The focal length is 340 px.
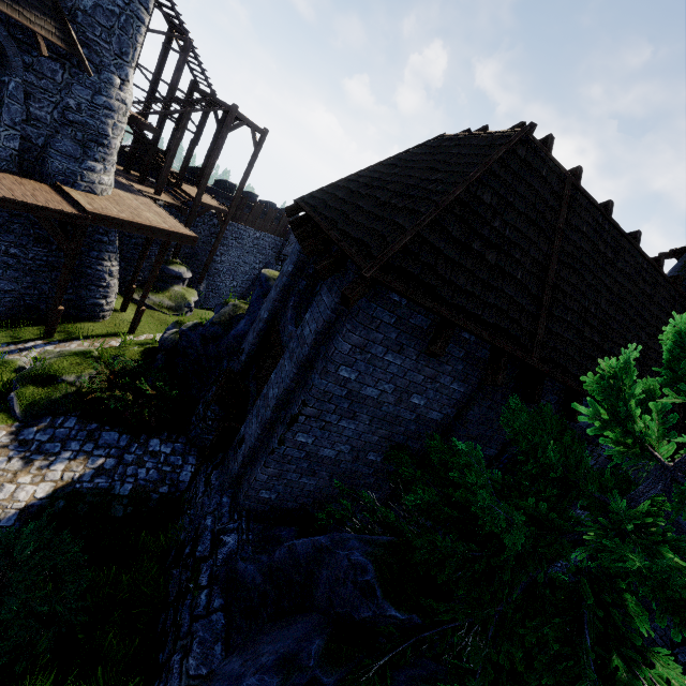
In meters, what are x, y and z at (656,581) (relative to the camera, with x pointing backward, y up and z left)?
(-2.80, -1.94, -2.56)

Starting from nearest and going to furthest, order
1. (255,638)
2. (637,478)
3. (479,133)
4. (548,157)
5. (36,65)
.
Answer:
(255,638) < (548,157) < (479,133) < (637,478) < (36,65)

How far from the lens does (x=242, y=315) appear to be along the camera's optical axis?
1266 centimetres

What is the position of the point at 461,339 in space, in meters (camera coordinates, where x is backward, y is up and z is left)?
(-5.88, 0.06, -2.03)

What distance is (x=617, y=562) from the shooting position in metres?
3.34

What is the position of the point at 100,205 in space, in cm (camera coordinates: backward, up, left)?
(-1382, 555, 978)

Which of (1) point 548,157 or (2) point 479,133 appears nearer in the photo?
(1) point 548,157

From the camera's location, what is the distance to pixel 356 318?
5.26 metres

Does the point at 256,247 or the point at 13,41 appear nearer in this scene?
the point at 13,41

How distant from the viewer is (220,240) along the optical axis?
2559 centimetres

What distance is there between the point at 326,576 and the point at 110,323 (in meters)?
18.3

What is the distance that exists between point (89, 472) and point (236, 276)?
25184 mm

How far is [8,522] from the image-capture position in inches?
263

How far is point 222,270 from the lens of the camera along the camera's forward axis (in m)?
29.5

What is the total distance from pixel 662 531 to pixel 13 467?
1156 cm

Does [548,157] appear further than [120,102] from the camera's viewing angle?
No

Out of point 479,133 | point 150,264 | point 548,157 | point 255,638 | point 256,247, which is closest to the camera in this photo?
point 255,638

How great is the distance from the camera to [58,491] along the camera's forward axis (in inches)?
298

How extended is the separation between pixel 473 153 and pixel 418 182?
1.14 m

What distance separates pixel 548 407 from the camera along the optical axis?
567cm

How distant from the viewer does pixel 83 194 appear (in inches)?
543

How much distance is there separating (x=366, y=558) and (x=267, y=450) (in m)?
2.86

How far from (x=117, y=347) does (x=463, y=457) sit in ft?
40.4
